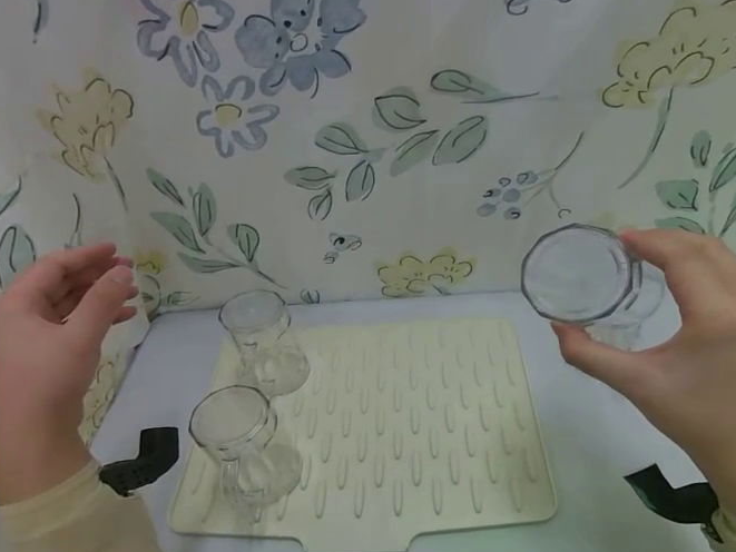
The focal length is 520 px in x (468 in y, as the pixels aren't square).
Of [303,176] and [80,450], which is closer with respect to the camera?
[80,450]

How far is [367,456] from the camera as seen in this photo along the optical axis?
0.56m

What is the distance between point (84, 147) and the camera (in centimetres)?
54.8

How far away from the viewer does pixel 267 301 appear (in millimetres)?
592

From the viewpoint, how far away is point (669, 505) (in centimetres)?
35.0

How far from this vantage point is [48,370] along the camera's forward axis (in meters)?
0.34

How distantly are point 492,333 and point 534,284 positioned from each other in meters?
0.34

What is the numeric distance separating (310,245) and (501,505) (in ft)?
1.37

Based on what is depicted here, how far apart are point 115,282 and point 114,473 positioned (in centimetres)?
15.3

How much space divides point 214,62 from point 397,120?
0.594ft

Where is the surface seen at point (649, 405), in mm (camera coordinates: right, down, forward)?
(171, 87, 302)

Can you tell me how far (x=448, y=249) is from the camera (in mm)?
687

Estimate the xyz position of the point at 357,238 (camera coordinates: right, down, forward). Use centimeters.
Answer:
(-1.2, -5.2, 67.7)

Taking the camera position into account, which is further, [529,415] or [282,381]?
[282,381]

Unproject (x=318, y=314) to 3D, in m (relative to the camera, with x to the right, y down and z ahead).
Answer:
(-0.071, 0.063, 0.761)

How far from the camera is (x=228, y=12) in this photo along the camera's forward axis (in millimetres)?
462

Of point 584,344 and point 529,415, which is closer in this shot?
point 584,344

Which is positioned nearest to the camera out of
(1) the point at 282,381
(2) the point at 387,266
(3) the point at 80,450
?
(3) the point at 80,450

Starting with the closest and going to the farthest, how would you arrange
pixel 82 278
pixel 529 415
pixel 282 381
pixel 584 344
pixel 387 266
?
pixel 584 344 → pixel 82 278 → pixel 529 415 → pixel 282 381 → pixel 387 266

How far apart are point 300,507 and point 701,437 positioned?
1.288 ft

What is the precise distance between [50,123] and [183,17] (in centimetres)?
18.4

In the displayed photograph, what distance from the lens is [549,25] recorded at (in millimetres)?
484

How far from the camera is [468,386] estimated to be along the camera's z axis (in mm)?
621
